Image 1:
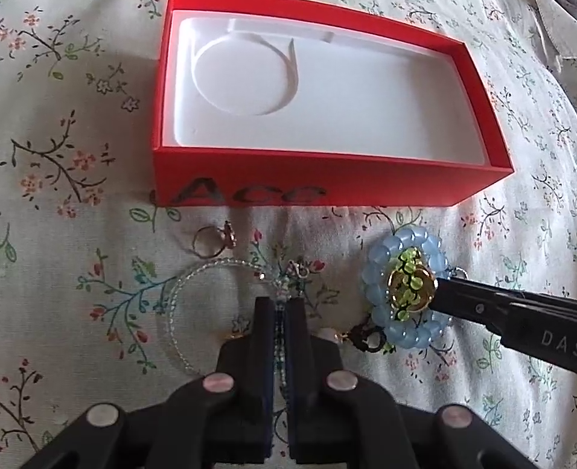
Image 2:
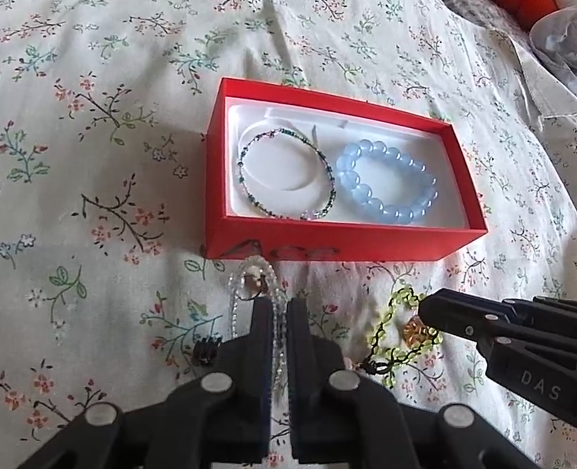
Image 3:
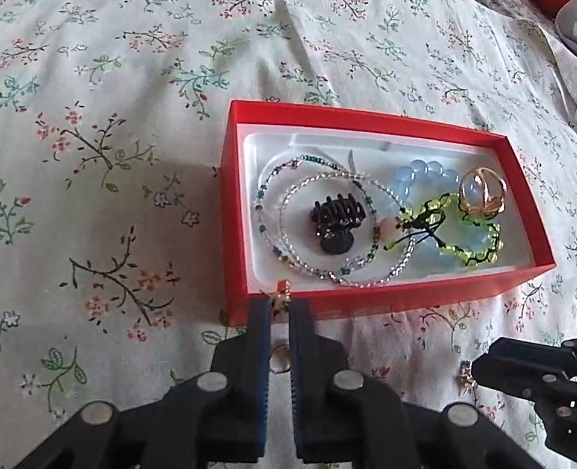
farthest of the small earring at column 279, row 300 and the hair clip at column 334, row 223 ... the hair clip
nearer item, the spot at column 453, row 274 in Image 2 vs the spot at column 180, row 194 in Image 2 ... the spot at column 180, row 194 in Image 2
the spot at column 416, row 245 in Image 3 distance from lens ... 6.5 inches
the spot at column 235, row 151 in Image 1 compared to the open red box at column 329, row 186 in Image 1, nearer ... the spot at column 235, row 151 in Image 1
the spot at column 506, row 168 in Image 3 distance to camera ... 8.2 inches
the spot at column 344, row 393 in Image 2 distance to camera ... 2.9 inches
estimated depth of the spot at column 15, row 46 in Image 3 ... 7.9 inches
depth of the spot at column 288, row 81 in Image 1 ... 6.7 inches
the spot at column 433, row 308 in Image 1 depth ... 7.1 inches
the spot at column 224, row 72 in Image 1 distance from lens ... 6.3 inches
